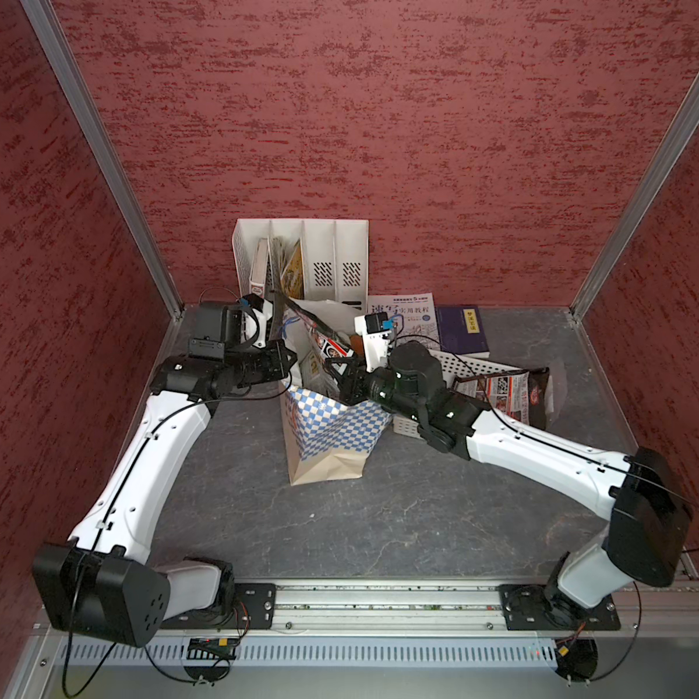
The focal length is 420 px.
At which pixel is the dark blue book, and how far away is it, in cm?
(461, 329), 120.6 cm
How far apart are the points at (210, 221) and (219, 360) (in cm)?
61.4
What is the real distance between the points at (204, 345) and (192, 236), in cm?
63.0
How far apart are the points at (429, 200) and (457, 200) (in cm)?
6.6
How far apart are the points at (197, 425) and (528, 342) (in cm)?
93.3
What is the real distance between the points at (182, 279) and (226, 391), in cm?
75.4
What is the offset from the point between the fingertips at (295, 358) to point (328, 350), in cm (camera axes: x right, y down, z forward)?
6.3, -1.4, -3.8
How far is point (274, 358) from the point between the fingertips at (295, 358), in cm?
10.7
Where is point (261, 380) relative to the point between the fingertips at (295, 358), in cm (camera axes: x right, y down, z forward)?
-4.0, 3.3, -9.5
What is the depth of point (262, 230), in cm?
105.8
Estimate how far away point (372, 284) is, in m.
1.202
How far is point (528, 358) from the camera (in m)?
1.128
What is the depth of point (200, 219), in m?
1.052
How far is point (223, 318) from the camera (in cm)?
57.5
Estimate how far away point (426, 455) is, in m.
0.944
